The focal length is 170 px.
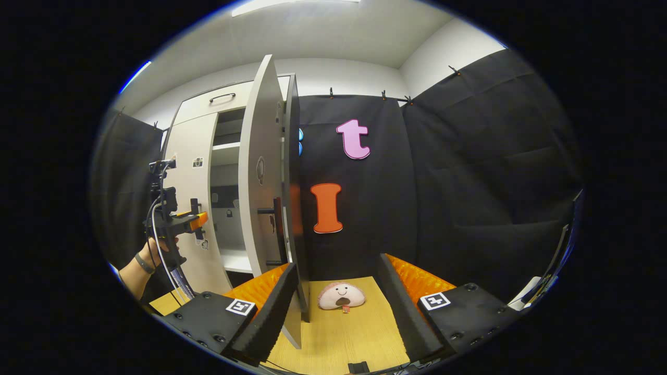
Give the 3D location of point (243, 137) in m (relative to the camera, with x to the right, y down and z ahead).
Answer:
(-0.132, -0.089, 0.205)

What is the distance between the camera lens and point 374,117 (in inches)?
40.72

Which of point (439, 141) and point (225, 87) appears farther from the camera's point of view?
point (439, 141)

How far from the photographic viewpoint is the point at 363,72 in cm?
149.5

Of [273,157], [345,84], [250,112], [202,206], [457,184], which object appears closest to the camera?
[250,112]

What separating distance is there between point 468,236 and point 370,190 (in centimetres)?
64.9

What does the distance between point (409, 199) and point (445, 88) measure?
0.851 metres

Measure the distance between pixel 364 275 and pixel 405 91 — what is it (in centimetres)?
216.7

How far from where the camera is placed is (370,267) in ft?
3.218

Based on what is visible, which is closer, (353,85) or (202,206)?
(202,206)

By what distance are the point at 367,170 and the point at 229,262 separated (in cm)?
91.1

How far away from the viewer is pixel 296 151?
65.1 cm

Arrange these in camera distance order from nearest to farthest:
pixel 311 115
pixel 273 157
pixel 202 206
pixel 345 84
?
pixel 273 157, pixel 202 206, pixel 311 115, pixel 345 84

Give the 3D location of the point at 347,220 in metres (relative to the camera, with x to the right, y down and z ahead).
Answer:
(0.078, 0.201, 0.993)

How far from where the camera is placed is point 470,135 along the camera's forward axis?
0.582 m

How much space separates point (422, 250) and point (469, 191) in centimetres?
51.4

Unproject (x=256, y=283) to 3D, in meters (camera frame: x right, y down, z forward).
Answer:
(-0.059, 0.079, 0.099)

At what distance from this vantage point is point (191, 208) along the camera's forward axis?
0.377m

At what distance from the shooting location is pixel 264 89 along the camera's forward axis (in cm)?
24.2

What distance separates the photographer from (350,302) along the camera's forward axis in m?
0.653

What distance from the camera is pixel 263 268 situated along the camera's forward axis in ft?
0.727

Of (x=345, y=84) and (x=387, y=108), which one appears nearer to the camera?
(x=387, y=108)

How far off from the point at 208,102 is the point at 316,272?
4.005 ft
